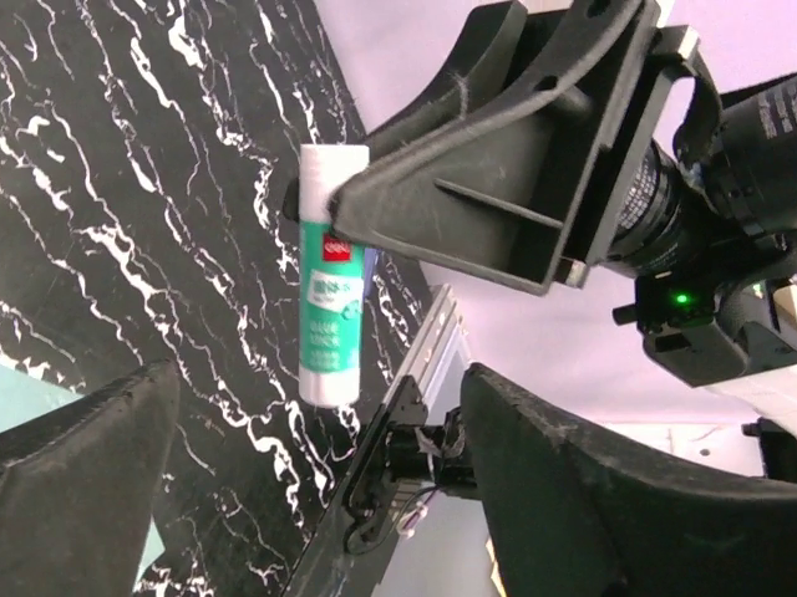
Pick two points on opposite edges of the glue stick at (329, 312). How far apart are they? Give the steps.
Physical size ≈ 7.7 cm
Endpoints: (327, 407), (335, 146)
Size in pixels = sqrt((335 - 327)^2 + (407 - 146)^2) = 261 px
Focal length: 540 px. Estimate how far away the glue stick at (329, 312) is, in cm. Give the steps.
Depth = focal length * physical size / size in pixels = 540 * 7.7 / 261 = 15.9 cm
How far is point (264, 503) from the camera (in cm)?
44.8
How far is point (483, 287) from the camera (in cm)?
78.4
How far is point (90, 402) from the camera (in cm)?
10.8
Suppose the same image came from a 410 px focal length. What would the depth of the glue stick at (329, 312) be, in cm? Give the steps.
Depth = focal length * physical size / size in pixels = 410 * 7.7 / 261 = 12.1 cm
